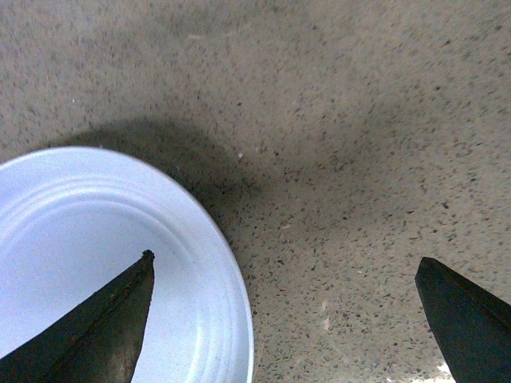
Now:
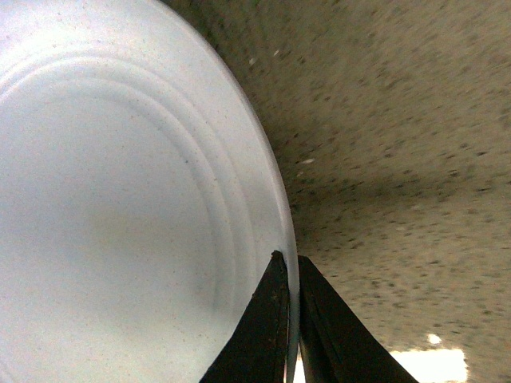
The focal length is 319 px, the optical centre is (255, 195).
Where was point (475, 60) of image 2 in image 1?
[399, 145]
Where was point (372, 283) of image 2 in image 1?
[343, 317]
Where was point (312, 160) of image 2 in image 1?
[290, 225]
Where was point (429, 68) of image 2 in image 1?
[368, 152]
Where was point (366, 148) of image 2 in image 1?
[328, 213]
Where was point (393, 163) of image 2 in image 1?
[349, 223]
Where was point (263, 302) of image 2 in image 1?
on the gripper
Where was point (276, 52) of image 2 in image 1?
[257, 147]
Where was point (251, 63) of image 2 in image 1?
[238, 156]
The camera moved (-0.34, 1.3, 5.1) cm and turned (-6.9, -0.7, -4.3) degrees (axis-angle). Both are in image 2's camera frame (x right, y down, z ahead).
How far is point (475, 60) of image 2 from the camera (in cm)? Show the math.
In image 1: (399, 145)
Lens distortion: small
With the camera's turn undone = (399, 145) rotated by (6.9, 0.7, 4.3) degrees = (412, 116)
Shift in x = 412 - 475 = -63 px
Pixels from centre = 412 - 255 = 157 px
Depth = (focal length * move right - pixels from centre * move ahead) / shift = (319 * (-0.34) - 157 * 5.1) / (-63) = (-108.46 - 800.7) / (-63) = -909.16 / (-63) = 14.4 cm
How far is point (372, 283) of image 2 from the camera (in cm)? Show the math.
In image 1: (343, 317)
Lens distortion: small
With the camera's turn undone = (343, 317) rotated by (6.9, 0.7, 4.3) degrees = (336, 281)
Shift in x = 336 - 372 = -36 px
Pixels from centre = 336 - 255 = 81 px
Depth = (focal length * move right - pixels from centre * move ahead) / shift = (319 * (-0.34) - 81 * 5.1) / (-36) = (-108.46 - 413.1) / (-36) = -521.56 / (-36) = 14.5 cm
